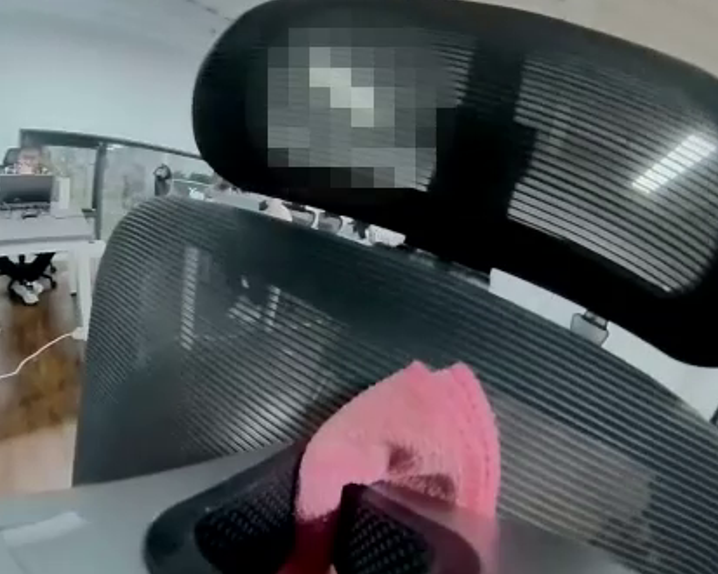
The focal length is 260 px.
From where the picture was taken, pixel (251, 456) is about seventy-five millimetres away.
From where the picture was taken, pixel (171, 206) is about one hundred fifty-five millimetres away.
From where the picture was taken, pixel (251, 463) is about seventy millimetres away.
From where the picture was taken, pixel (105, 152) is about one thousand eight hundred eighty-three millimetres away.
